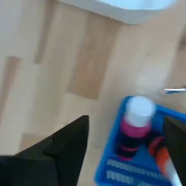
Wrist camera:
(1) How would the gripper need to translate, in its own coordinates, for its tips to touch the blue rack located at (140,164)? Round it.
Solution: Move 1 inch to the right, 5 inches down and 4 inches forward.
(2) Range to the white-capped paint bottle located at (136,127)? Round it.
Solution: Close to 7 inches.
